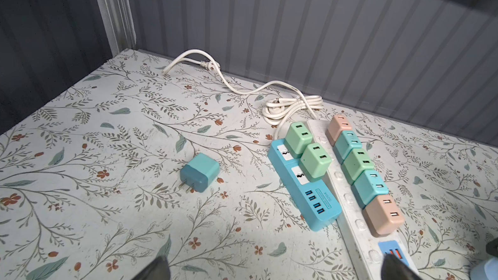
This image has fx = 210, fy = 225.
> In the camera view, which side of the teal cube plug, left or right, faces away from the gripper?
Left
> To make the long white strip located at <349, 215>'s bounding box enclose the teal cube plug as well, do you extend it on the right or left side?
Left
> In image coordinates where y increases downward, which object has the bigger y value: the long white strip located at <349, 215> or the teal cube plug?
The long white strip
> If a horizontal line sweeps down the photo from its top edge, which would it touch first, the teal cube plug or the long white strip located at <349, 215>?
The teal cube plug
